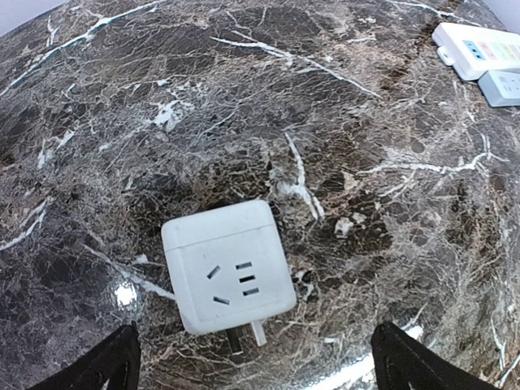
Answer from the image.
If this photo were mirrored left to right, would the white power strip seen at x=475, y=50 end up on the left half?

yes

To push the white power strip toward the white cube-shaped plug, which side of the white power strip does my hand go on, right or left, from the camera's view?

right

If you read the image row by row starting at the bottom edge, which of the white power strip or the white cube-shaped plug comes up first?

the white cube-shaped plug

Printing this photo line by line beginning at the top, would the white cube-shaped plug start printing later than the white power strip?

yes

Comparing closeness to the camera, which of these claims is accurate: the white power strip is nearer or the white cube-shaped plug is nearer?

the white cube-shaped plug is nearer

